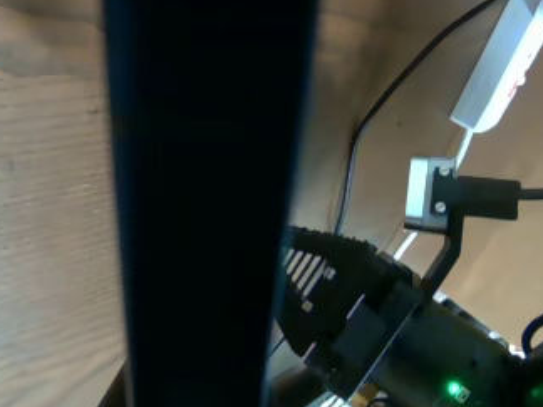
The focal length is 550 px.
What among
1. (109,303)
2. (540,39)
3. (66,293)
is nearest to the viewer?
(66,293)

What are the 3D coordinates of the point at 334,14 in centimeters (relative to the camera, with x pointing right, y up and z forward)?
(3.2, 10.1, 29.2)

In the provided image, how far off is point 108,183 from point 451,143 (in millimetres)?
390

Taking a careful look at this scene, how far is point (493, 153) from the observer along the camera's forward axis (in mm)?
670

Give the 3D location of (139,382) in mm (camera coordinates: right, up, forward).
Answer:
(-15, -20, 62)

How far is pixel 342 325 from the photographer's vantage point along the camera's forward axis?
28.6 cm

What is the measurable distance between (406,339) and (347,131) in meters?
0.148

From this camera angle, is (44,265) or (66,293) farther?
(66,293)

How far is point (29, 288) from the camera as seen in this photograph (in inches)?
9.39

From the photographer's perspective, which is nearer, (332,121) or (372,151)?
(332,121)

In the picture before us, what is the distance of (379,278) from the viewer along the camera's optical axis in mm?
287

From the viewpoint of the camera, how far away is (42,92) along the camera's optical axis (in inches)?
7.37

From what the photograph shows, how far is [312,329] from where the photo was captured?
291mm

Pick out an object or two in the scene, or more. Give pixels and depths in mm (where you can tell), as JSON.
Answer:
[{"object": "phone", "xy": [208, 126]}, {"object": "socket", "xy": [525, 34], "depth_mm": 445}]

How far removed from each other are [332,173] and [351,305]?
13.1cm

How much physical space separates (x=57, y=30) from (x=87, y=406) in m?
0.247

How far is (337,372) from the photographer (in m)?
0.280

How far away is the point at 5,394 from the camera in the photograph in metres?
0.269
